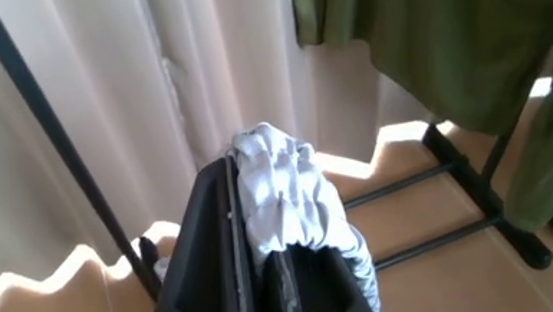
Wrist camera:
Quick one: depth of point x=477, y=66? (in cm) 72.9 centimetres.
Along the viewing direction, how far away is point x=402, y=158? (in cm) 128.0 centimetres.
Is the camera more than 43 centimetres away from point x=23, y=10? Yes.
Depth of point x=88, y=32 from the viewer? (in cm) 71.6 centimetres.
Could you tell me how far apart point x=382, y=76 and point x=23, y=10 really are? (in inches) 27.2 inches.
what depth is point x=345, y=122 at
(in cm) 109.2 centimetres.
